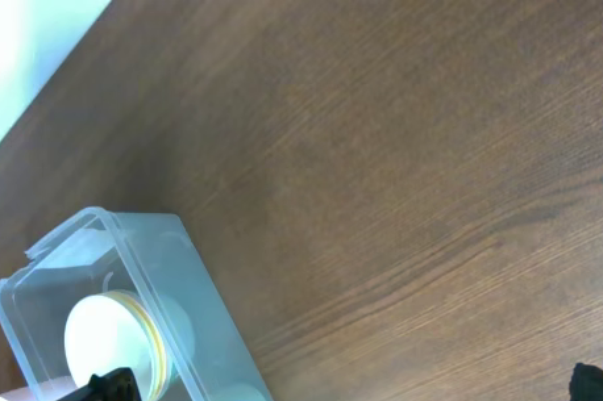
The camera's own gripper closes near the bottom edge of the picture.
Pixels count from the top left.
The TCP must translate sideways to align with the container near [142, 249], by 17.9 centimetres to the left.
To be level with the container near [142, 249], the gripper must still advance 26.1 centimetres.
